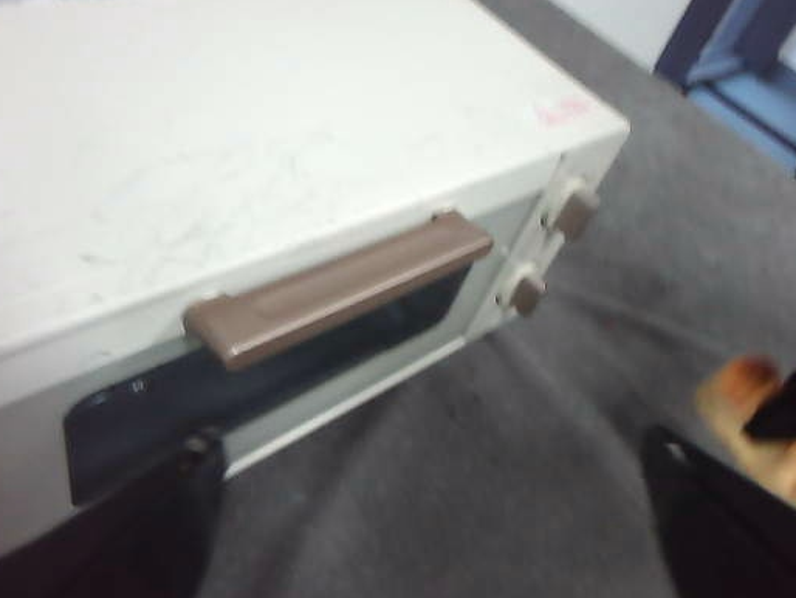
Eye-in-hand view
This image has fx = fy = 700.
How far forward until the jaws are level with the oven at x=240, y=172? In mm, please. 168
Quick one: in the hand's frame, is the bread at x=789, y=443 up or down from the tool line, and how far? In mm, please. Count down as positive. 165
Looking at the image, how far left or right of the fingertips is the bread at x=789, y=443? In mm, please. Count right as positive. 207
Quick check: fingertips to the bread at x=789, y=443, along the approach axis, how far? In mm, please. 253
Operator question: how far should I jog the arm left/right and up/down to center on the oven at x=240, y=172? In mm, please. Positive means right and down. (-78, -14)
